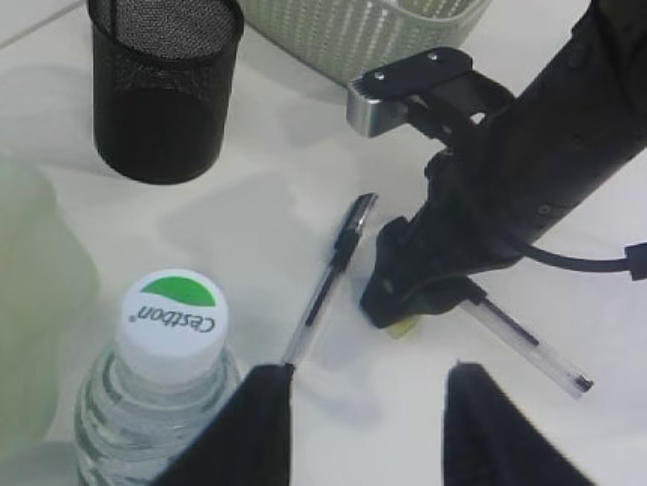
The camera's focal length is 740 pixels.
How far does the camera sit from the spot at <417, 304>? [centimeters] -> 40.7 cm from the camera.
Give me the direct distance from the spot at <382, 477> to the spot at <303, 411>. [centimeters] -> ~5.5 cm
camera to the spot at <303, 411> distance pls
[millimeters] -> Looks like 406 mm.
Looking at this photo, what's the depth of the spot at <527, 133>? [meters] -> It's about 0.312 m away.
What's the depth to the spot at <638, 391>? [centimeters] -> Estimated at 46.7 cm.
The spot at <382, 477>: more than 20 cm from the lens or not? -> yes
